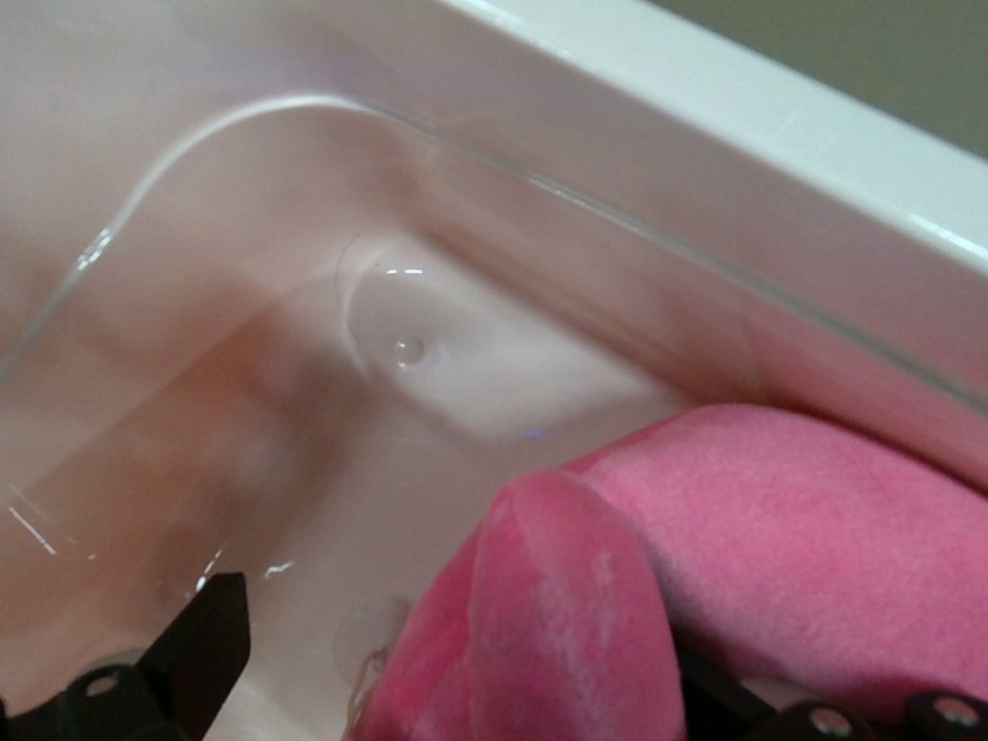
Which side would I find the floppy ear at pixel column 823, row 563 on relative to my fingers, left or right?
right
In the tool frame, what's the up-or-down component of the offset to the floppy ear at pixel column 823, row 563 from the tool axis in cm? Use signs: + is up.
3.0
